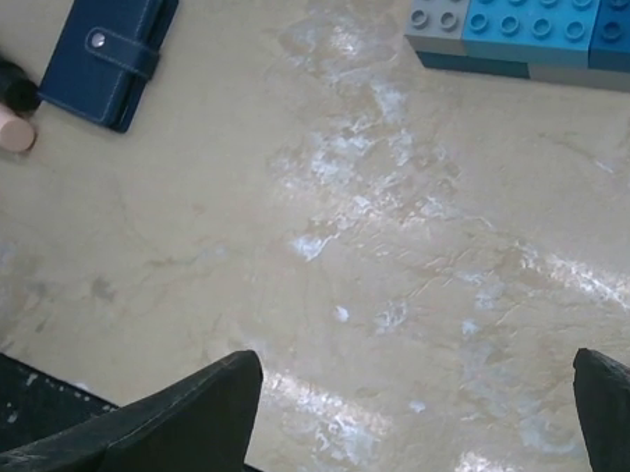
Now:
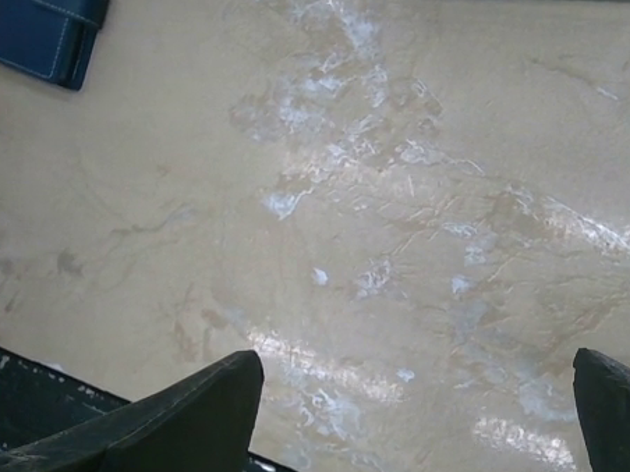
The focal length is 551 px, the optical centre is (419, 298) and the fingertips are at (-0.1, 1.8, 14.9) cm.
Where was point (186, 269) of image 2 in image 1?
[216, 301]
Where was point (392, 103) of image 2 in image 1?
[415, 163]
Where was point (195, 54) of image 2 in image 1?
[237, 109]
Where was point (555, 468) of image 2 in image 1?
out of view
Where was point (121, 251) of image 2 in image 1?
[154, 281]
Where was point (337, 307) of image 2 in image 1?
[356, 342]
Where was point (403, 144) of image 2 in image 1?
[423, 199]
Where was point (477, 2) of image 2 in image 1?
[494, 81]
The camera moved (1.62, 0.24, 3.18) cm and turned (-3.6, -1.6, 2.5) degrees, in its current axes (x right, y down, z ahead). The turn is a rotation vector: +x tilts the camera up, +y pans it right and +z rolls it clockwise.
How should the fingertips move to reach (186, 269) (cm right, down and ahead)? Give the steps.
Same point in image 1: (216, 301)
Lens distortion: small
Without the rotation = (216, 301) rotated by (3.6, 1.6, -2.5) degrees = (233, 275)
Disparity in x = 233 − 186 = 47 px
Pixels from centre = 233 − 419 = -186 px
Depth = (focal length × move right − pixels from centre × move ahead) / disparity = (551 × 1.62 − (-186) × 3.18) / 47 = (892.62 − (-591.48)) / 47 = 1484.1 / 47 = 31.6 cm
Right of the camera = (x − centre x) × depth / focal length = (186 − 419) × 31.6 / 551 = -13.4 cm
Down from the camera = (y − centre y) × depth / focal length = (269 − 298) × 31.6 / 551 = -1.7 cm
Offset = (right, down, depth) − fingertips = (-13.4, -1.7, 31.6) − (-0.1, 1.8, 14.9) = (-13.3, -3.5, 16.7) cm
Is that point where the fingertips would close? no
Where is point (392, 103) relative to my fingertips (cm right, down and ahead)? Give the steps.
Same point in image 1: (415, 163)
Lens distortion: small
Without the rotation = (415, 163) rotated by (3.6, 1.6, -2.5) degrees = (424, 126)
Disparity in x = 424 − 392 = 32 px
Pixels from centre = 424 − 419 = 5 px
Depth = (focal length × move right − pixels from centre × move ahead) / disparity = (551 × 1.62 − 5 × 3.18) / 32 = (892.62 − 15.9) / 32 = 876.72 / 32 = 27.4 cm
Right of the camera = (x − centre x) × depth / focal length = (392 − 419) × 27.4 / 551 = -1.3 cm
Down from the camera = (y − centre y) × depth / focal length = (103 − 298) × 27.4 / 551 = -9.7 cm
Offset = (right, down, depth) − fingertips = (-1.3, -9.7, 27.4) − (-0.1, 1.8, 14.9) = (-1.2, -11.5, 12.5) cm
Is that point where the fingertips would close? no
